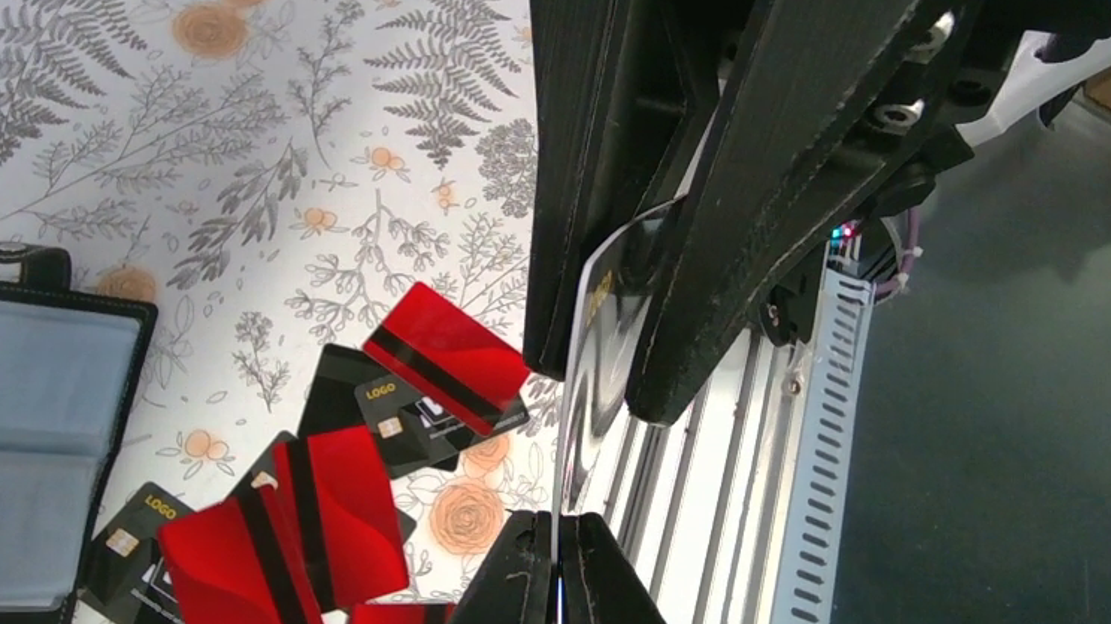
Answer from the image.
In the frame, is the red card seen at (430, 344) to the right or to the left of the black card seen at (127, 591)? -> Right.
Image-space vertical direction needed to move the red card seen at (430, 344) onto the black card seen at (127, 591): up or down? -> Down.
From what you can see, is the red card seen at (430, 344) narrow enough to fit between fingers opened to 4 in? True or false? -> True.
